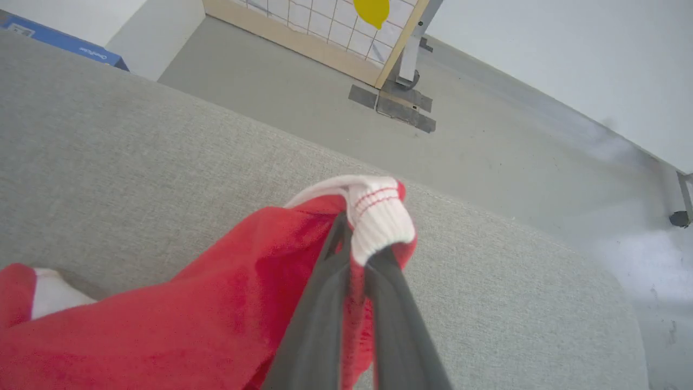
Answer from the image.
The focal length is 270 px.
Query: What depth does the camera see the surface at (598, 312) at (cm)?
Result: around 26.9 centimetres
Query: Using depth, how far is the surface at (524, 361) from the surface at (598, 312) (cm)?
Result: around 11.8 centimetres
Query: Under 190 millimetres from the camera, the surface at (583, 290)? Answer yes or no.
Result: no
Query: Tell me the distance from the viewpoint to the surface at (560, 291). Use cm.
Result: around 26.4 centimetres
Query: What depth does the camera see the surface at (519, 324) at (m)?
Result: around 0.235 metres
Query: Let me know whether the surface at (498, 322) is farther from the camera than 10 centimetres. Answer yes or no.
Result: yes
